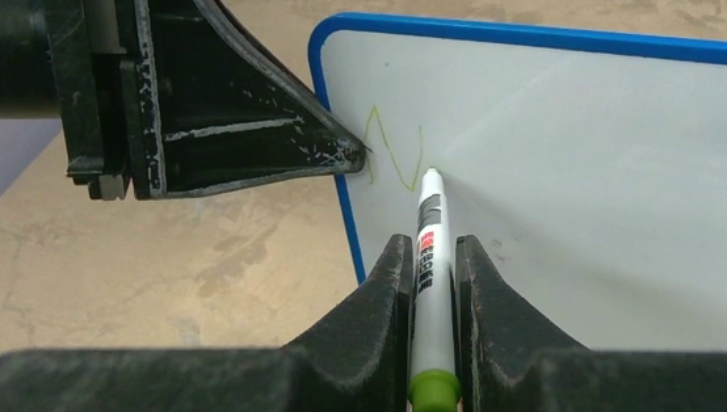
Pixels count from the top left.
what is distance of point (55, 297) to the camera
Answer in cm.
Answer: That's 48.4 cm.
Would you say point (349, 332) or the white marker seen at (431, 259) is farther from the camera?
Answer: My answer is the white marker seen at (431, 259).
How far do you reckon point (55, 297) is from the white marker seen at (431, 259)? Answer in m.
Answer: Straight line: 0.434 m.
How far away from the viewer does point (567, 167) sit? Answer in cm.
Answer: Looks like 19.0 cm.
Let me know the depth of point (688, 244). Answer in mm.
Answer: I'd say 183 mm.
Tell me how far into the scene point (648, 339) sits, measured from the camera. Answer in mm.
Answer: Maybe 217 mm.
